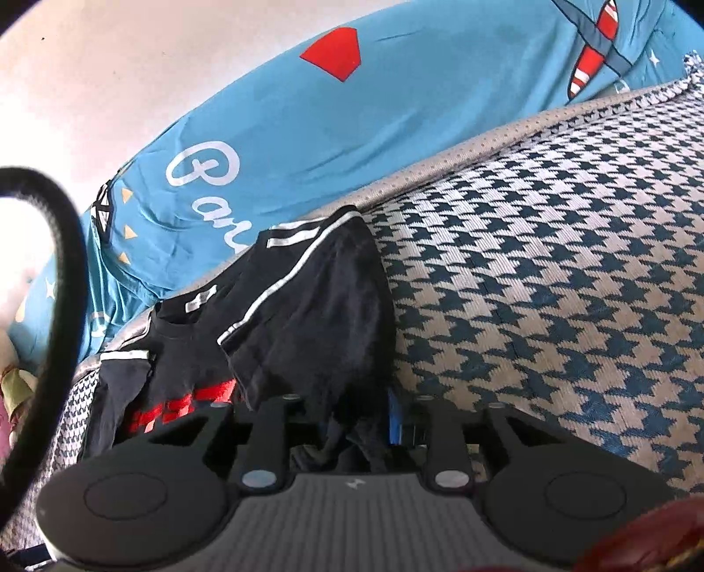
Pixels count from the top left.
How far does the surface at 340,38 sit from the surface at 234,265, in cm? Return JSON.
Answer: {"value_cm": 24.0}
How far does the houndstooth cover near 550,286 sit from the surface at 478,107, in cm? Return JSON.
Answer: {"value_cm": 20.2}
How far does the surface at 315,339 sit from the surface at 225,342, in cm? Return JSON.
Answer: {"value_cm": 7.6}
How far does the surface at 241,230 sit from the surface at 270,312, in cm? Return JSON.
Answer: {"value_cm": 13.3}
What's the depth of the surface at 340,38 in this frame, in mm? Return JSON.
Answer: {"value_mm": 232}
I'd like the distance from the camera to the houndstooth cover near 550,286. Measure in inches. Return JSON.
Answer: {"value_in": 6.0}
